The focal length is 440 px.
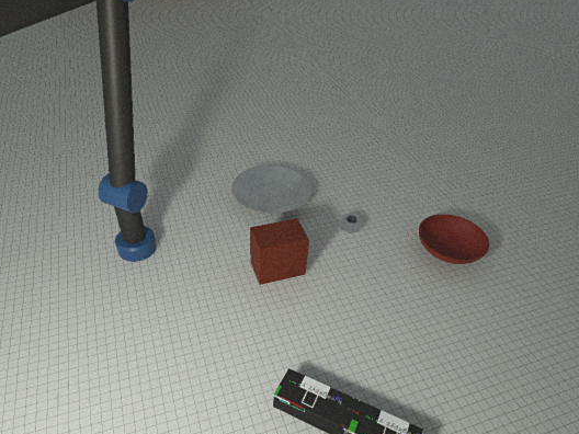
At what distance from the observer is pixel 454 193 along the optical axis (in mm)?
1038

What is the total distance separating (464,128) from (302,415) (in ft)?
3.217

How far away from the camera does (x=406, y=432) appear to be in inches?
22.23

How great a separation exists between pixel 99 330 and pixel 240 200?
0.386m

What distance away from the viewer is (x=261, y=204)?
3.157 feet

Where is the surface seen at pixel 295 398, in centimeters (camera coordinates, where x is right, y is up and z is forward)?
(0.8, -24.8, 59.2)

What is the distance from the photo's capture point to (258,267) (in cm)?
77.4

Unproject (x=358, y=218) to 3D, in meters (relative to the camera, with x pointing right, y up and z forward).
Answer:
(0.140, -0.004, 0.917)

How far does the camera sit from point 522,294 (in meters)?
0.810

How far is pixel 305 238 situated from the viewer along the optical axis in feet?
2.499

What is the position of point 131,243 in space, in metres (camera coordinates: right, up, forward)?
(-0.290, -0.050, 0.803)

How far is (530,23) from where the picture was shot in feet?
6.728

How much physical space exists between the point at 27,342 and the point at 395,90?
4.030 feet

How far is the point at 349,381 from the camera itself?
655 mm

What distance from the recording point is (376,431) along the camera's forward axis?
0.563 m
